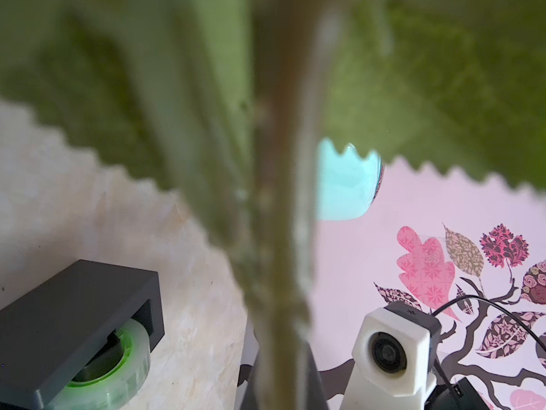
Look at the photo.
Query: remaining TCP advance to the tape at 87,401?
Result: About 0.013 meters.
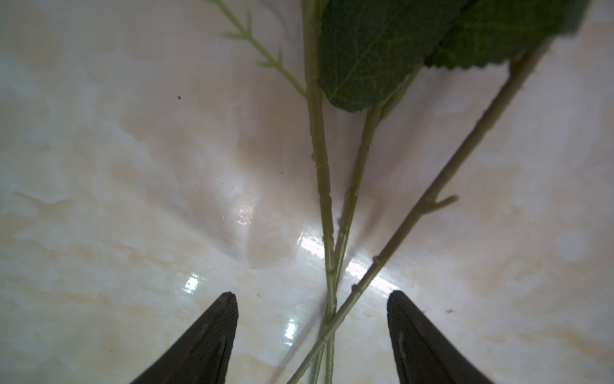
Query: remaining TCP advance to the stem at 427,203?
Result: About 0.016 meters.
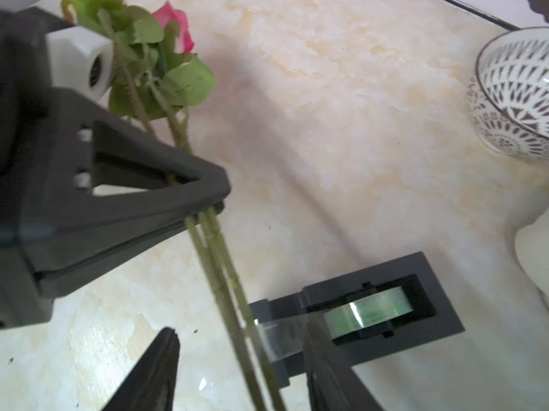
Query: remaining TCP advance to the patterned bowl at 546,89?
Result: About 0.189 meters.
